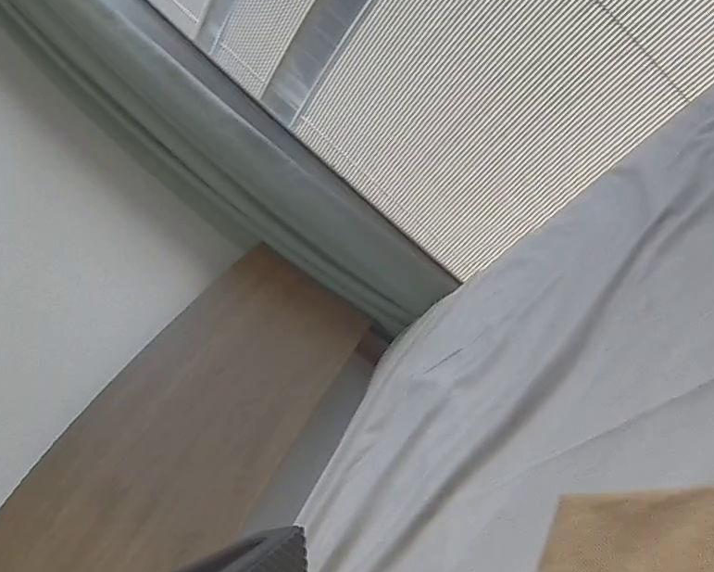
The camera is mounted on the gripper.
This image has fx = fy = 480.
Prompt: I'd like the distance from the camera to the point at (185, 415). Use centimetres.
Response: about 105.5 centimetres

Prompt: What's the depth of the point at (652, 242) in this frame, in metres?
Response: about 0.461 metres

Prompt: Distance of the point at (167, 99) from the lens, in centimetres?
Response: about 122.6 centimetres

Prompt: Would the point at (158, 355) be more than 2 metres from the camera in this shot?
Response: no

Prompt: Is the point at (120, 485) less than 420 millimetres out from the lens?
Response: no

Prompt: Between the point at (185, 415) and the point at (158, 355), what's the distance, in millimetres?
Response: about 152 millimetres

